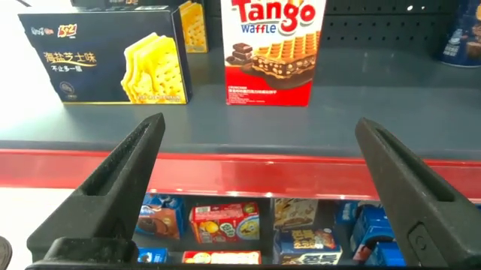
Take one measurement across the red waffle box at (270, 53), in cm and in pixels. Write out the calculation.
Physical size ≈ 9.6 cm
Edges: (224, 53), (318, 53)
Size in the image = 318 - 224 = 94 px
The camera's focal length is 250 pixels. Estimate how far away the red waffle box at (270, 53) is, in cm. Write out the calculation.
Depth = focal length × physical size / size in the image = 250 × 9.6 / 94 = 25.5 cm
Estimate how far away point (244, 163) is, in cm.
23.0
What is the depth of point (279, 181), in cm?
23.4
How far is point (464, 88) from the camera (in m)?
0.332
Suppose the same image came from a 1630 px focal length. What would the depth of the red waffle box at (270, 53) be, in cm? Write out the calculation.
Depth = focal length × physical size / size in the image = 1630 × 9.6 / 94 = 166.5 cm
